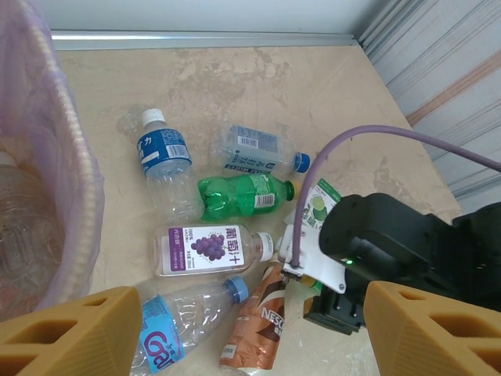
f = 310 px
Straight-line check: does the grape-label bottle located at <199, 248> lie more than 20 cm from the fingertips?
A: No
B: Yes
B
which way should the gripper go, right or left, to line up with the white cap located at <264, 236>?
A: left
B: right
B
